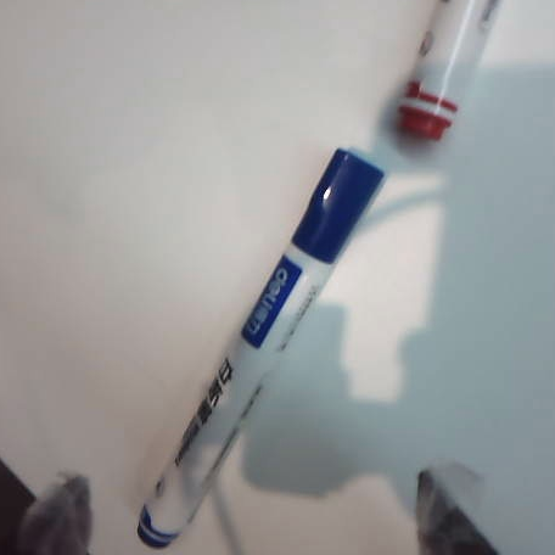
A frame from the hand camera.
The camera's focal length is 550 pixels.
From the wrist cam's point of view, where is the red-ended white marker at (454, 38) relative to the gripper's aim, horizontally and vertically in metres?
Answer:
0.046 to the right, 0.055 up
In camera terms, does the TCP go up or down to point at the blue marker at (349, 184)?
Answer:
up
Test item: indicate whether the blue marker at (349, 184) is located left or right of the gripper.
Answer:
right
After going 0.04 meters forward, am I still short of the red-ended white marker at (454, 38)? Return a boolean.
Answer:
True
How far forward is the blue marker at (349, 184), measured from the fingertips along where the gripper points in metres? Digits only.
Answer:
0.084
